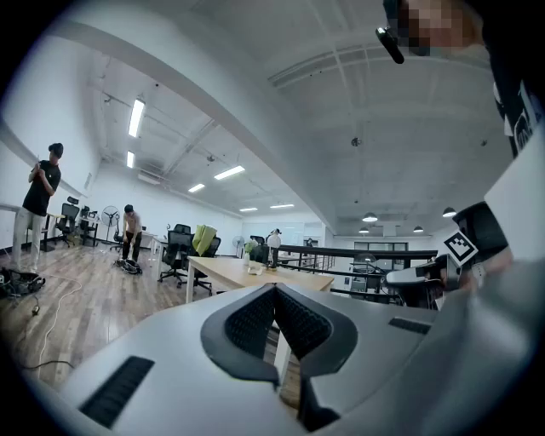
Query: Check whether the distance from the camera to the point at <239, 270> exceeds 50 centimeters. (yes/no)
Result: Yes
